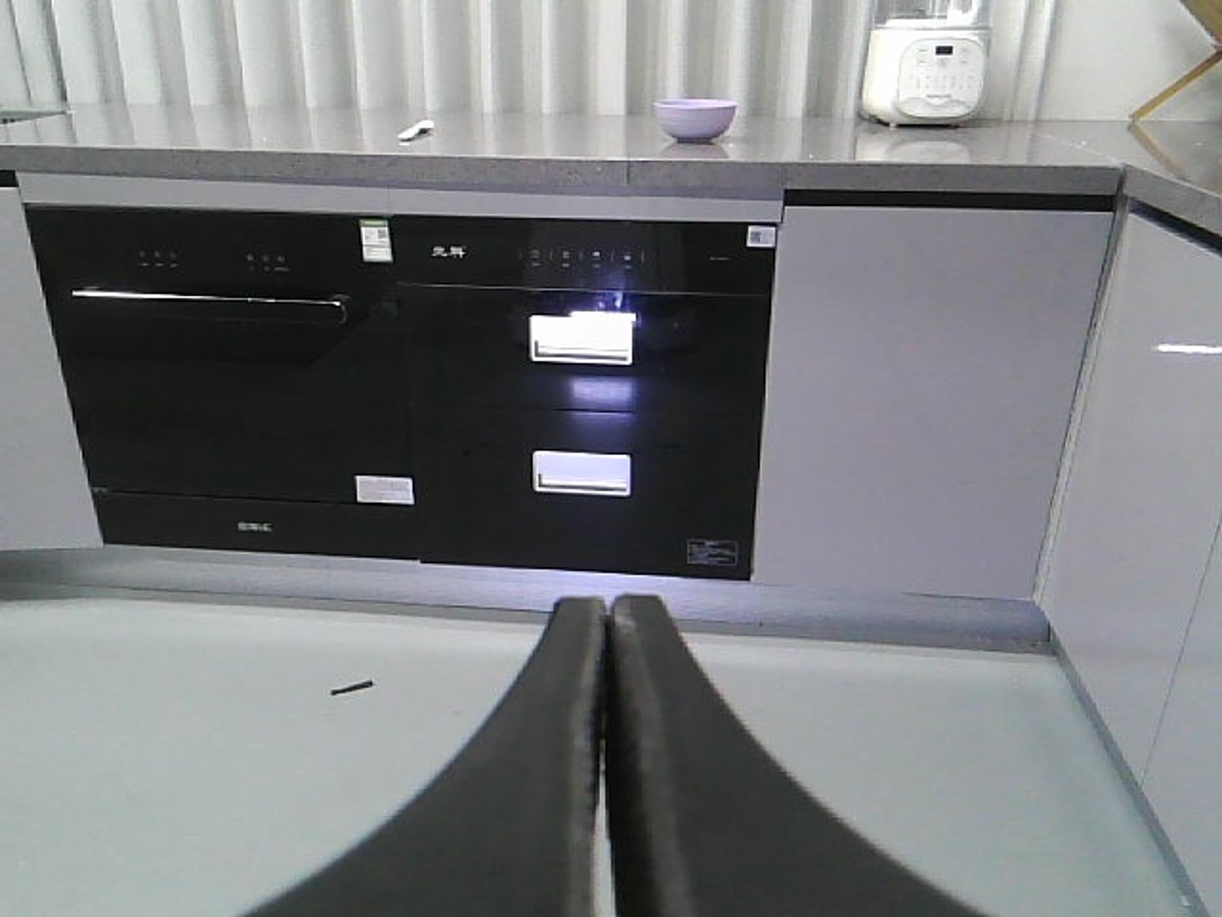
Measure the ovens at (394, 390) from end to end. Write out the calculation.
True span ≈ 116.2 cm
Edge pixels: (68, 384), (762, 398)
Span in the image = √((762 − 68)² + (398 − 384)²) = 694 px
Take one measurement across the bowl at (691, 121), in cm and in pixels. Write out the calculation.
True span ≈ 11.4 cm
Edge pixels: (659, 121), (732, 121)
Span in the image = 732 − 659 = 73 px
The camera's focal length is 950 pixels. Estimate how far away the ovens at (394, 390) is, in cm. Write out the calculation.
Depth = focal length × true span ÷ span in the image = 950 × 116.2 ÷ 694 = 159.1 cm
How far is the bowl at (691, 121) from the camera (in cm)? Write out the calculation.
Depth = focal length × true span ÷ span in the image = 950 × 11.4 ÷ 73 = 148.4 cm
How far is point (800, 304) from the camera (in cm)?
143.6
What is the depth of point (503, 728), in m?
0.086
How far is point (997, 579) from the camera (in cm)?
160.1
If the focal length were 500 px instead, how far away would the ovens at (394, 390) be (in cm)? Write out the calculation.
Depth = focal length × true span ÷ span in the image = 500 × 116.2 ÷ 694 = 83.7 cm
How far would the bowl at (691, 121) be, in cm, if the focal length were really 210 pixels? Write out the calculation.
Depth = focal length × true span ÷ span in the image = 210 × 11.4 ÷ 73 = 32.8 cm
